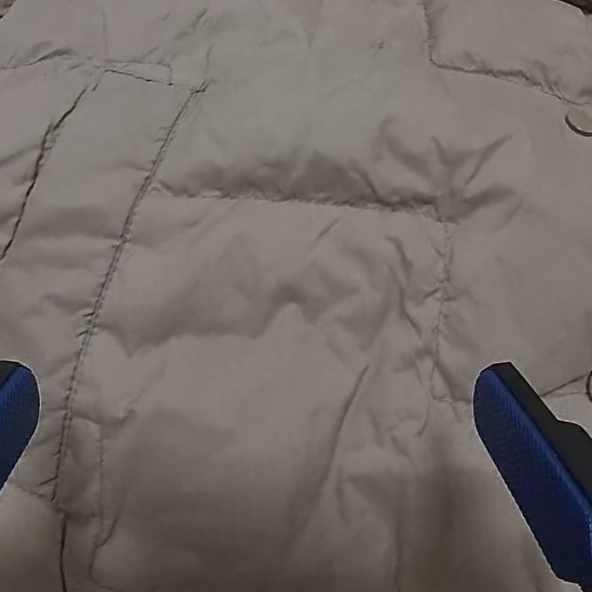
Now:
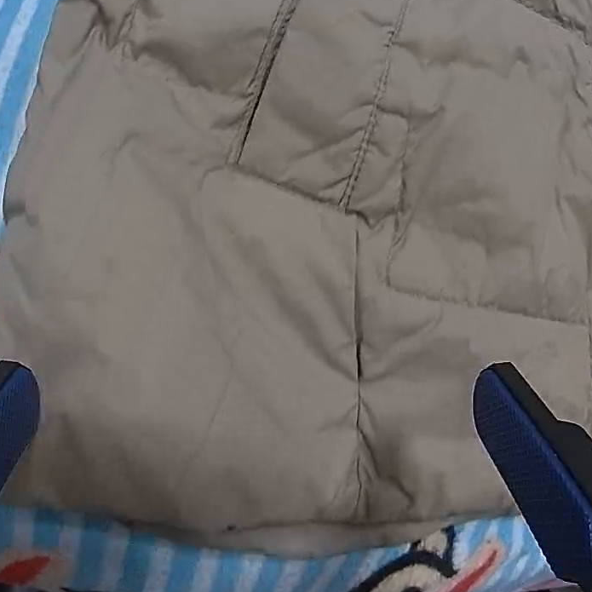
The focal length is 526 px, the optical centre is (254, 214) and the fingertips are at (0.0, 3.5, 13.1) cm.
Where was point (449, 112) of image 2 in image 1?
[141, 417]
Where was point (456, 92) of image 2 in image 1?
[166, 382]
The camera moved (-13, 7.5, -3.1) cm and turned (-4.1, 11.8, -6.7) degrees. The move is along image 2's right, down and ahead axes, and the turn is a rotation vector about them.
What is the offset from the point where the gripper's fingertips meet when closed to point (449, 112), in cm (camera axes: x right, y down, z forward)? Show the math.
Match in image 1: (141, 417)
Lens distortion: noticeable, but triangulation still works here
Corrected for the turn = (141, 417) rotated by (4.1, -11.8, 6.7) degrees = (3, 366)
Shift in x = 3 - 449 = -446 px
Pixels from centre = 3 - 254 = -251 px
Depth = (focal length · move right - pixels from centre · move ahead) / shift = (526 · (-13) - (-251) · (-3.1)) / (-446) = (-6838 - 778.1) / (-446) = -7616.1 / (-446) = 17.1 cm
Right of the camera ≈ 6.8 cm
Down from the camera ≈ -3.5 cm
Offset = (right, down, depth) - fingertips = (6.8, -3.5, 17.1) - (0.0, 3.5, 13.1) = (6.8, -7.0, 4.0) cm
Between the fingers? no
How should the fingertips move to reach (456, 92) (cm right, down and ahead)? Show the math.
Match in image 1: (166, 382)
Lens distortion: noticeable, but triangulation still works here
Corrected for the turn = (166, 382) rotated by (4.1, -11.8, 6.7) degrees = (34, 332)
Shift in x = 34 - 456 = -422 px
Pixels from centre = 34 - 254 = -220 px
Depth = (focal length · move right - pixels from centre · move ahead) / shift = (526 · (-13) - (-220) · (-3.1)) / (-422) = (-6838 - 682) / (-422) = -7520 / (-422) = 17.8 cm
Right of the camera ≈ 7.4 cm
Down from the camera ≈ -4.5 cm
Offset = (right, down, depth) - fingertips = (7.4, -4.5, 17.8) - (0.0, 3.5, 13.1) = (7.4, -8.0, 4.7) cm
Between the fingers? no
